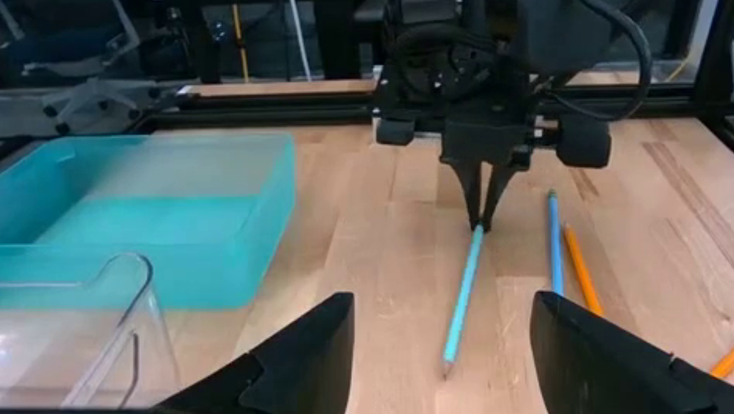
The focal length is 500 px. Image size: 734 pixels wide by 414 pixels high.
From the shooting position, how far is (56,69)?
3.048 meters

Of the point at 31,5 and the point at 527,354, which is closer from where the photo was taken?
the point at 527,354

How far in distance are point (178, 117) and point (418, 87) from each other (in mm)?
422

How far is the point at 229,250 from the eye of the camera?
35.3 centimetres

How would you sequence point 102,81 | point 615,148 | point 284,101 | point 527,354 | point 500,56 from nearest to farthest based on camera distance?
1. point 527,354
2. point 500,56
3. point 615,148
4. point 284,101
5. point 102,81

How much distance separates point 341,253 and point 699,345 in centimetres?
27.5

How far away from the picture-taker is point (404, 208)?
48.6 cm

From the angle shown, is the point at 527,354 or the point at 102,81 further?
the point at 102,81

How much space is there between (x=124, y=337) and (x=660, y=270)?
372mm

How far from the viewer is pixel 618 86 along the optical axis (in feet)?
2.150

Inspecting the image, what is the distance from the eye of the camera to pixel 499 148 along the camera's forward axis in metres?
0.346

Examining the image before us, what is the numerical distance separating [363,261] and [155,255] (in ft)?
0.516

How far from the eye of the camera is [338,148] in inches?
23.95

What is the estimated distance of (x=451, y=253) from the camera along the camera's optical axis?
420 millimetres

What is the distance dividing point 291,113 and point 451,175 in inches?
9.90

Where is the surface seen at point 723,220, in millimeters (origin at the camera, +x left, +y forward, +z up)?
(-322, 428, -12)

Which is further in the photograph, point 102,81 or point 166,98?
point 102,81

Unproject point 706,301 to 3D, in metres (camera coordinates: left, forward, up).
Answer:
(-0.249, 0.346, -0.069)

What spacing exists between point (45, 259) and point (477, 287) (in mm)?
311

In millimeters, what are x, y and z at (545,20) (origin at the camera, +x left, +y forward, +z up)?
(-106, 294, 110)

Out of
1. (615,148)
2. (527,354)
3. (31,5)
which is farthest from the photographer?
(31,5)

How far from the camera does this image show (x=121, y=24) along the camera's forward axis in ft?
9.784

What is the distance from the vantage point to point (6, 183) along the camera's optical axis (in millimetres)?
460
